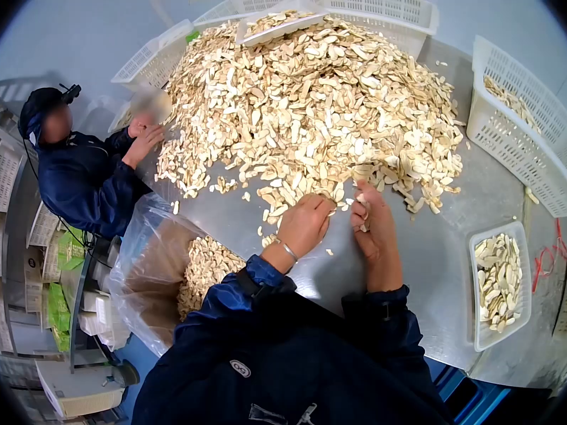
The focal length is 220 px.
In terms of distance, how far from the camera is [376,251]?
333 millimetres

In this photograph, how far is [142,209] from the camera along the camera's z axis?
73.9 centimetres

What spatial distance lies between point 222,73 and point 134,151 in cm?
41.5

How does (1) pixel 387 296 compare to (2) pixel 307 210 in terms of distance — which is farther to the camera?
(2) pixel 307 210

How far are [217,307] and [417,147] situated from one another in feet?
1.657

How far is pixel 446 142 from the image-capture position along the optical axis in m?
0.379

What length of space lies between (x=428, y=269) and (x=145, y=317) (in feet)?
3.238

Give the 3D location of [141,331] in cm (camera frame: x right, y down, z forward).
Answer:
(-47.1, 39.6, 52.1)

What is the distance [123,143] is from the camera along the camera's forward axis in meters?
0.721

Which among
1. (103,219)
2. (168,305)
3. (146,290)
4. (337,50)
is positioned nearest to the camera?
(337,50)

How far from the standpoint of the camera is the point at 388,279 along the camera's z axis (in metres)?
0.318

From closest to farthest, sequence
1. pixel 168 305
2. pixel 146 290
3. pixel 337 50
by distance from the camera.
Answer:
pixel 337 50 < pixel 146 290 < pixel 168 305

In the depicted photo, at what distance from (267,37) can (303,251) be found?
44.0cm

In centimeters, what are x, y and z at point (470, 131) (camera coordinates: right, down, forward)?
(50.3, -21.7, 39.0)

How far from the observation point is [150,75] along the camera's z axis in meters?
0.798

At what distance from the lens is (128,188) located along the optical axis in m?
0.605

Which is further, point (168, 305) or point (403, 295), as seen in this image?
point (168, 305)

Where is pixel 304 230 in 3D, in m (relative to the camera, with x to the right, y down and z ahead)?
(0.036, 0.031, 0.366)

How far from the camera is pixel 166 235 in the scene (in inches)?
29.48

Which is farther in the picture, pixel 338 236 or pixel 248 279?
pixel 338 236

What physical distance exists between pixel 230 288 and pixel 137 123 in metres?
0.819

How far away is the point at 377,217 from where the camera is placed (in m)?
0.330

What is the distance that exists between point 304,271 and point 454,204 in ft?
1.213
